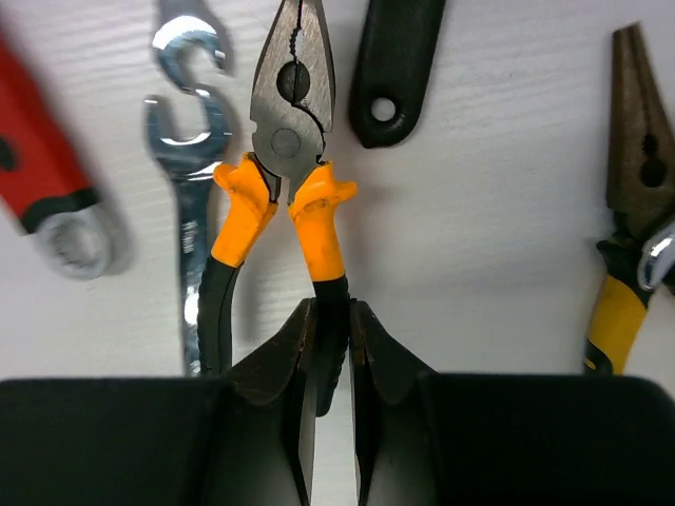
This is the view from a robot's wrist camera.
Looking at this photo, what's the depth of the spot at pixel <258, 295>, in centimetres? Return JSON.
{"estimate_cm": 16.9}

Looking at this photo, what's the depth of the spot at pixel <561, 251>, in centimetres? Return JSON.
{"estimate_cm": 14.9}

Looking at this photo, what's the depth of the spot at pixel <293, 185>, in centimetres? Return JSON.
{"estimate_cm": 12.3}

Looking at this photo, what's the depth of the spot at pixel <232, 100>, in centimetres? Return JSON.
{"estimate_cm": 14.5}

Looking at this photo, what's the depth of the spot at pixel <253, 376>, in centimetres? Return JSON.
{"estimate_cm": 7.8}

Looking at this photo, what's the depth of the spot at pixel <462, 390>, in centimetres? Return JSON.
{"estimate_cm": 3.3}

